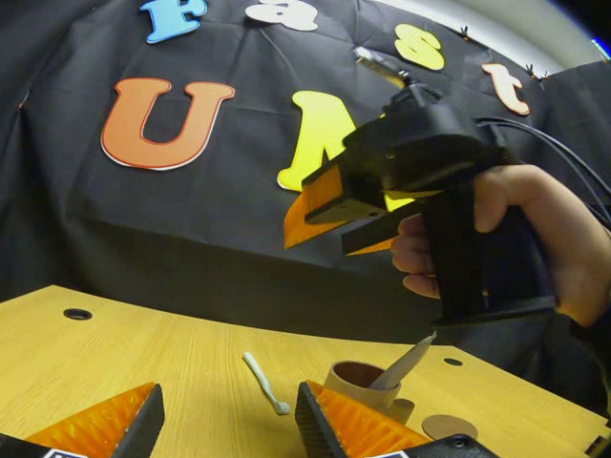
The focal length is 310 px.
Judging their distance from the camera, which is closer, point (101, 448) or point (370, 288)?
point (101, 448)

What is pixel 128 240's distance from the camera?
0.54m

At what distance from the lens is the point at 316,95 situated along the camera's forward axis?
685 mm

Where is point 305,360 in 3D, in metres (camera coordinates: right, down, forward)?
(0.008, 0.248, 0.471)

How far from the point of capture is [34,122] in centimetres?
44.9

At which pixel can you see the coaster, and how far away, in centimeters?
[449,426], 28.9 centimeters

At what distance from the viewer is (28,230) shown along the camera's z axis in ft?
1.51

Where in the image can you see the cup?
(359,382)

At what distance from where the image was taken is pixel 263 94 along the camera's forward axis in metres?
0.67

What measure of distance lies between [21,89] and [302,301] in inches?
34.43

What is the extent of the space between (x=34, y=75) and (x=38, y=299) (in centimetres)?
62.1

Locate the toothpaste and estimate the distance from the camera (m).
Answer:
[404, 361], 0.233 m

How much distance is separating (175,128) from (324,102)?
1.161ft

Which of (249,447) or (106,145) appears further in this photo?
(106,145)

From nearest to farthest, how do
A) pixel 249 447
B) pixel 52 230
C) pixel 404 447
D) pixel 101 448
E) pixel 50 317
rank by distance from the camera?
pixel 101 448 < pixel 404 447 < pixel 249 447 < pixel 50 317 < pixel 52 230

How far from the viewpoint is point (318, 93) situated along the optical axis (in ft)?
2.25

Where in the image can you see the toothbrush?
[263,383]

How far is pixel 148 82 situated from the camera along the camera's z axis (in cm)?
60.2

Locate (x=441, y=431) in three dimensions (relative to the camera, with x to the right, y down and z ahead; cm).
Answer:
(19.3, 27.1, 27.6)

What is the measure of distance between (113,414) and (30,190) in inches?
26.30

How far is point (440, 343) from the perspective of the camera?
0.75 metres
